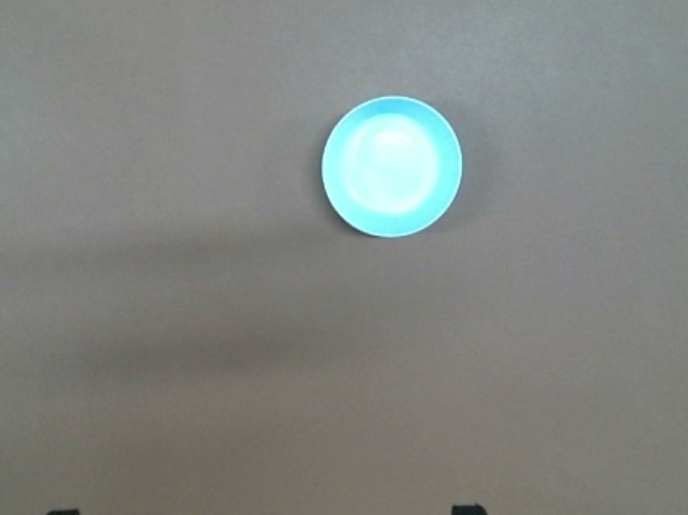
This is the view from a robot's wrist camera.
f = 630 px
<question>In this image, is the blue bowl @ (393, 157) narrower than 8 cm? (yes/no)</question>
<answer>no</answer>
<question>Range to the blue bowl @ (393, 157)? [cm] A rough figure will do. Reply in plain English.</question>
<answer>Depth: 57 cm.</answer>
